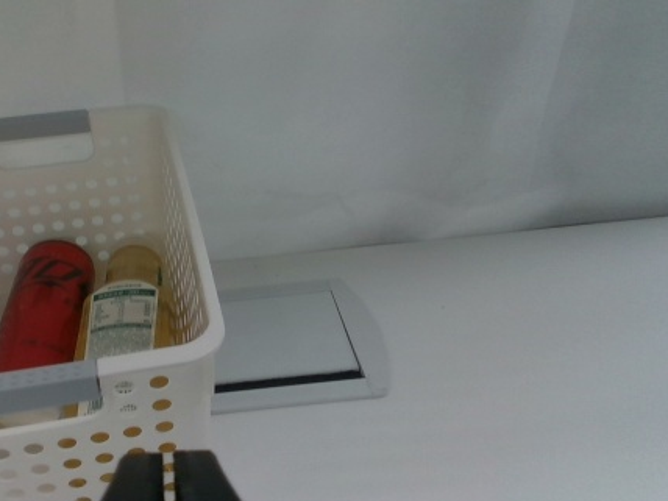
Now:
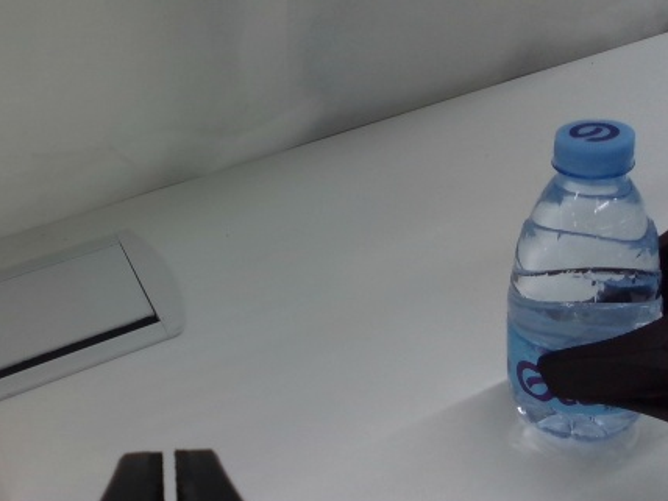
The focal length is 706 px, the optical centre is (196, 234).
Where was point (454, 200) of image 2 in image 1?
out of view
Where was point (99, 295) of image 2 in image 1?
[303, 337]
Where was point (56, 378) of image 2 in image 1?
[256, 408]
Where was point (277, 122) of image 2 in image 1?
[512, 202]
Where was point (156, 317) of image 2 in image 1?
[361, 373]
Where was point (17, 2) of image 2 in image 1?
[289, 48]
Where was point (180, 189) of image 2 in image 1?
[397, 250]
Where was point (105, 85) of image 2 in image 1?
[349, 136]
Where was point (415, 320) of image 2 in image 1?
[649, 445]
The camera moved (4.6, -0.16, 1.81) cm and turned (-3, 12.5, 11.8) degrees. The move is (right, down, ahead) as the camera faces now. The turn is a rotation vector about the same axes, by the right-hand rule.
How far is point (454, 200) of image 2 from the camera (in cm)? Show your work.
Match in image 1: out of view, so can't triangulate
Depth ≈ 52.6 cm
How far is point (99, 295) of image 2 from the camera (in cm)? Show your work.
Match in image 1: (303, 337)
Lens distortion: small
Corrected for the turn = (303, 337) rotated by (3, -12.5, -11.8) degrees = (164, 291)
Shift in x = 164 - 99 = 65 px
Pixels from centre = 164 - 196 = -32 px
Depth = (focal length · move right - pixels from centre · move ahead) / shift = (706 · 4.6 - (-32) · 1.81) / 65 = (3247.6 - (-57.92)) / 65 = 3305.52 / 65 = 50.9 cm
